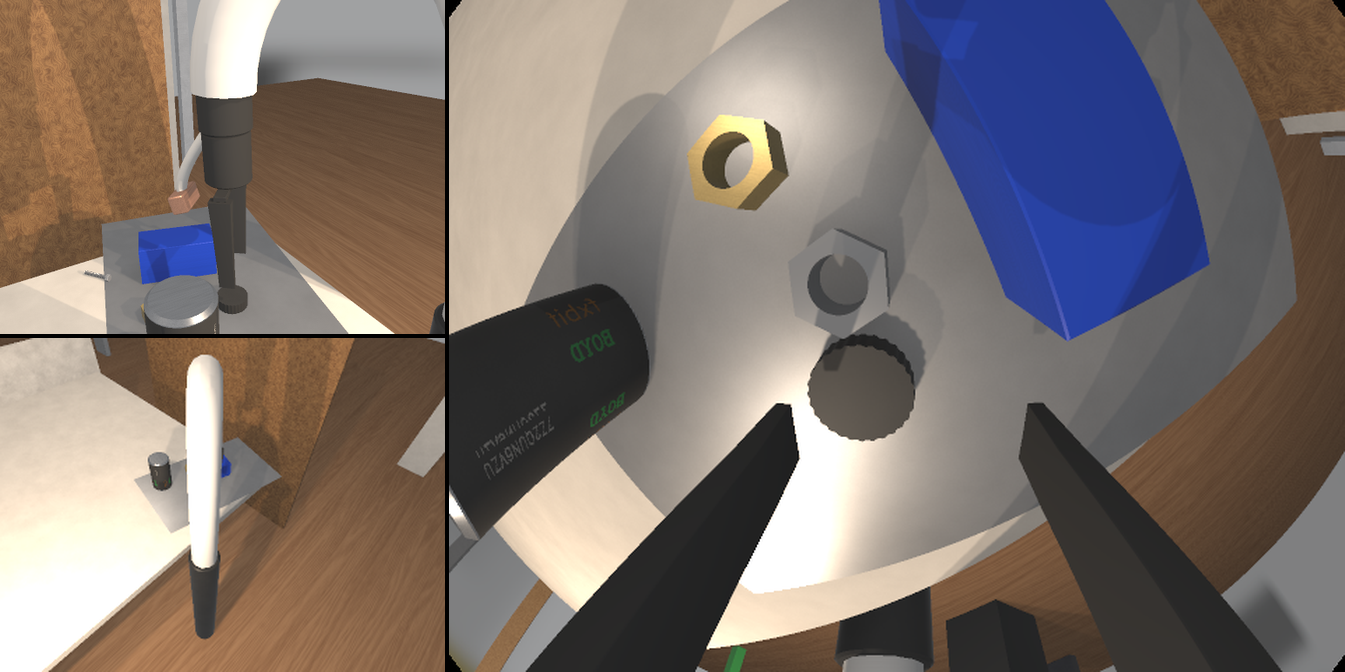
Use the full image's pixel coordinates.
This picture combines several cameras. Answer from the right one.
From the viewpoint of this photo, the can at (552, 389) is 0.07 meters away.
In the real scene, the cap at (862, 388) and the block at (1052, 150) are separated by 0.10 meters, point to point.
The nut at (814, 295) appears at a camera distance of 0.12 meters.
The range from the camera to the spot at pixel (1009, 398) is 0.14 meters.
The camera is separated from the cap at (862, 388) by 0.12 meters.
The Euclidean distance from the nut at (814, 295) to the spot at pixel (926, 174) measures 0.06 meters.
The block at (1052, 150) is at a depth of 0.06 meters.
From where the picture was taken, the spot at pixel (629, 138) is about 0.11 meters away.
